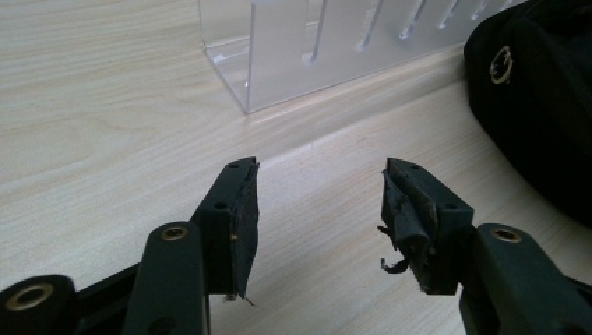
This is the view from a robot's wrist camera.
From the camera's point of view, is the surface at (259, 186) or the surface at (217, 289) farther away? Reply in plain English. Probably the surface at (259, 186).
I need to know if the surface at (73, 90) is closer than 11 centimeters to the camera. no
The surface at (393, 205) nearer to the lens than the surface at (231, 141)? yes
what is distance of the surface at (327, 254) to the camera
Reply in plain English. It's about 14.5 centimeters away.
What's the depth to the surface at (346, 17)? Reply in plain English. Somewhere near 16.2 centimeters.
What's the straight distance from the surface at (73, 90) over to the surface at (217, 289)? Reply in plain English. Just about 16.2 centimeters.
